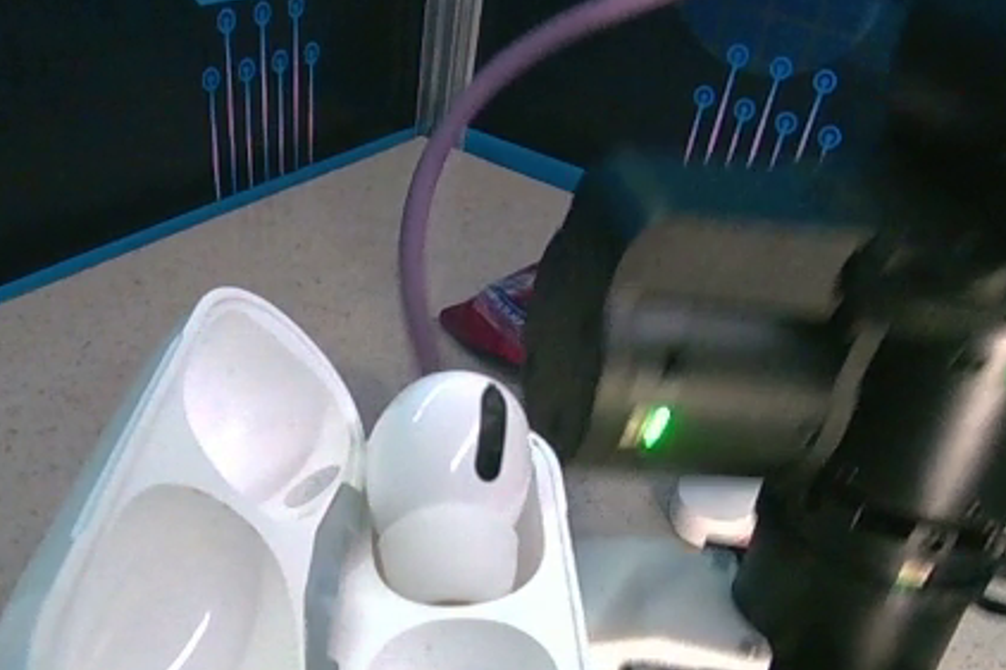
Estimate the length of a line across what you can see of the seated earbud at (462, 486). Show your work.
Physical size ≈ 1.4 cm
Edges: (368, 486), (530, 486)
Size in the image = 530 − 368 = 162 px
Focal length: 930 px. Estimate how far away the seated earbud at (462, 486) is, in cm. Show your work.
Depth = focal length × physical size / size in the image = 930 × 1.4 / 162 = 8.0 cm
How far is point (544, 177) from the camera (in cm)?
87.1
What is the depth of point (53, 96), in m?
0.597
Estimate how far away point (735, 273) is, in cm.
18.3
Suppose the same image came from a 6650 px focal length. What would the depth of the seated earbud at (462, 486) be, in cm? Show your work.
Depth = focal length × physical size / size in the image = 6650 × 1.4 / 162 = 57.5 cm
